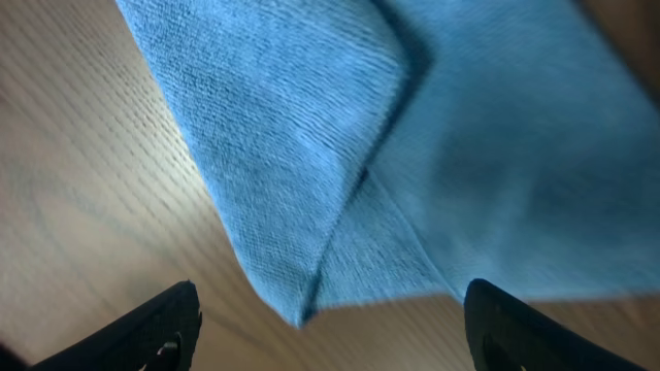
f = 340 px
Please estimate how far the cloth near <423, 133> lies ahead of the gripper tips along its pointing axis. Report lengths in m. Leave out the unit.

0.06

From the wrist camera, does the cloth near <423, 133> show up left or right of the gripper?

right

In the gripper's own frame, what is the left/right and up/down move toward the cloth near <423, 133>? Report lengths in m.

0.04 right, 0.03 up

